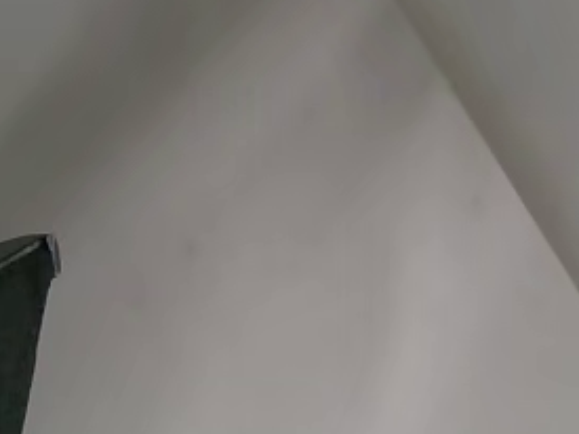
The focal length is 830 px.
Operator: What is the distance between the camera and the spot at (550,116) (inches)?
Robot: I'd say 3.0 inches.
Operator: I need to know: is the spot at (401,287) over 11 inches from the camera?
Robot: No
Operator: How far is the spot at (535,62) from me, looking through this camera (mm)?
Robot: The depth is 76 millimetres.
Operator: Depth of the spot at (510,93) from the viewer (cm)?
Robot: Somewhere near 7.8 centimetres.
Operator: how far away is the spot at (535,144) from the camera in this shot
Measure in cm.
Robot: The camera is 7.8 centimetres from the spot at (535,144).
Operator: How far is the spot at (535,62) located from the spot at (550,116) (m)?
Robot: They're about 0.005 metres apart.
